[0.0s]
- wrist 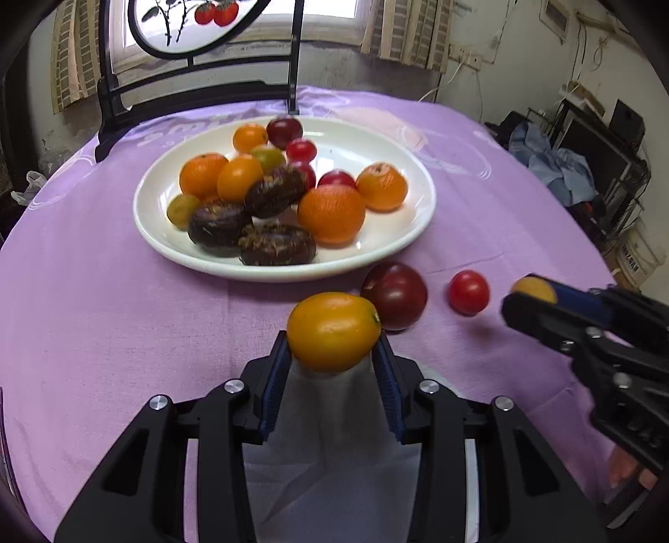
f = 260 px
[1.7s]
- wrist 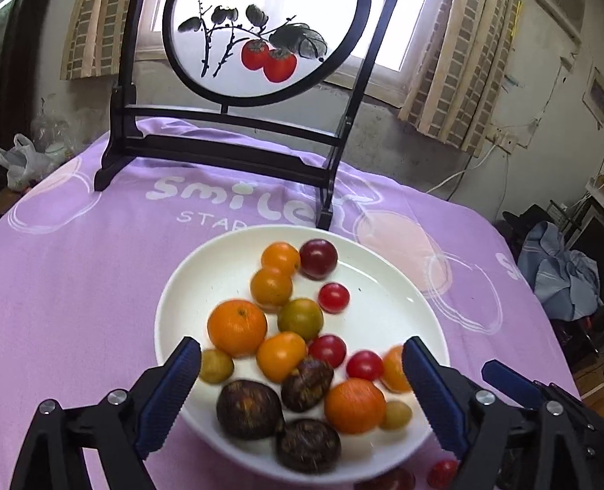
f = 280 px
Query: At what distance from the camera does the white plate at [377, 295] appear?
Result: 30cm.
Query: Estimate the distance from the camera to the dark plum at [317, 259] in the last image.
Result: Approximately 28cm.
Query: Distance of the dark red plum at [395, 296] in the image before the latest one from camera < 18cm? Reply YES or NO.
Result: YES
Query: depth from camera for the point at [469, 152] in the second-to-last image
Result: The point at [469, 152] in the second-to-last image sits about 33cm away.
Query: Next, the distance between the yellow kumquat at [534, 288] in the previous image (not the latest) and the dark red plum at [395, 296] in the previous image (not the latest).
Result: It comes to 7cm.
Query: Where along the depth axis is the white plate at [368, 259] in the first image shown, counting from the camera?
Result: It's 13cm away.
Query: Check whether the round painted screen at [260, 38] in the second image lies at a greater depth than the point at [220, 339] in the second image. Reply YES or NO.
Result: YES
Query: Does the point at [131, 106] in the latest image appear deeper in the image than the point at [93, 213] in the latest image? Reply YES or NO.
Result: YES
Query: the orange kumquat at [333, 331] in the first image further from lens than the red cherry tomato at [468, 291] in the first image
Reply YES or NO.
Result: NO
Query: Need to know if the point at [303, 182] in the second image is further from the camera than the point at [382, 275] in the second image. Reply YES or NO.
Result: YES
